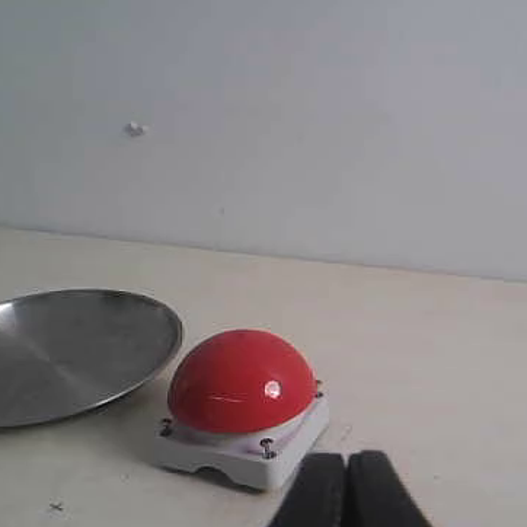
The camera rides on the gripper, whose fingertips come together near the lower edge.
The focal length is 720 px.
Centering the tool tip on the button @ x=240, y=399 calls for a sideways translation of five centimetres to the left.
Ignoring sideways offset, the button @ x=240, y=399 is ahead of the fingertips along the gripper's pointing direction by twenty-six centimetres.
